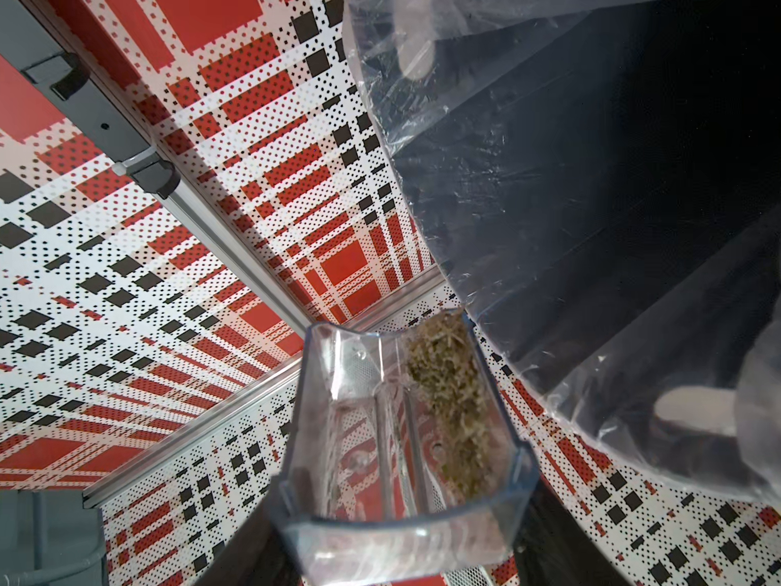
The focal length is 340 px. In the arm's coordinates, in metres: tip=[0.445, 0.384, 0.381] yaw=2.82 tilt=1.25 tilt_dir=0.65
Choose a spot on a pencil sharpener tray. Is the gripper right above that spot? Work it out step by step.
Pencil sharpener tray: at (404, 454)
Spot straight below the gripper: (406, 495)
Offset right in the image: about -0.008 m
Offset up in the image: about -0.012 m (as if seen from straight overhead; perspective puts the point's pixel above the landing spot)
Image right, in the arm's axes = (cos(yaw), sin(yaw)) = (cos(2.82), sin(2.82)) = (-0.949, 0.316)
Image up, in the arm's axes = (-sin(yaw), cos(yaw)) = (-0.316, -0.949)
Move = offset right * image right + offset up * image up = -0.008 * (-0.949, 0.316) + (-0.012) * (-0.316, -0.949) = (0.011, 0.009) m
New position = tip + move = (0.445, 0.384) + (0.011, 0.009) = (0.456, 0.393) m
Distance to move = sqrt(0.011^2 + 0.009^2) = 0.014 m
Lined up (within 0.02 m)? 0.014 < 0.02, so yes
